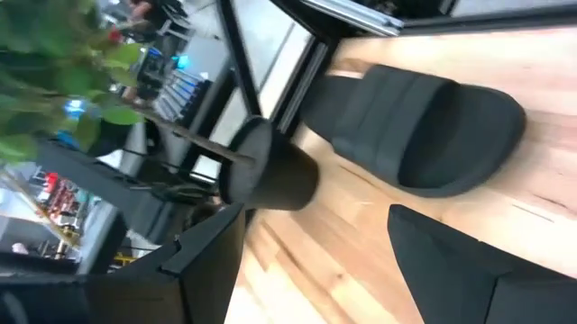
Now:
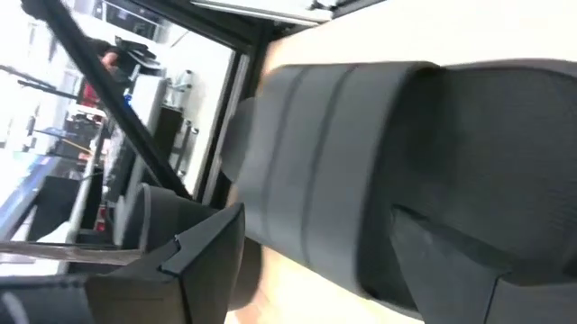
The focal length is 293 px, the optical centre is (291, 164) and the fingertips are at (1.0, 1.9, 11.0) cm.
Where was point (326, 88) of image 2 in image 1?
[401, 85]
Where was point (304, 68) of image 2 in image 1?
[391, 68]
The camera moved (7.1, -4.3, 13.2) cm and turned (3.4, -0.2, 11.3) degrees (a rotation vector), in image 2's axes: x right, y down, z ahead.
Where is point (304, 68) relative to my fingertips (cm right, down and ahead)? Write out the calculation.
In image 1: (391, 68)
Lens distortion: small
With the camera's turn undone = (391, 68) rotated by (-3.4, 0.2, -11.3) degrees = (372, 69)
Disparity in x = 372 - 304 = 68 px
Pixels from centre = 372 - 291 = 81 px
Depth = (focal length * move right - pixels from centre * move ahead) / disparity = (293 * 7.1 - 81 * 13.2) / 68 = (2080.3 - 1069.2) / 68 = 1011.1 / 68 = 14.9 cm
Right of the camera = (x - centre x) * depth / focal length = (304 - 291) * 14.9 / 293 = 0.7 cm
Down from the camera = (y - centre y) * depth / focal length = (68 - 164) * 14.9 / 293 = -4.9 cm
From the fingertips = (right, down, depth) - fingertips = (0.7, -4.9, 14.9) - (1.0, 1.9, 11.0) = (-0.3, -6.8, 3.9) cm
Would the fingertips close on that exact spot? no
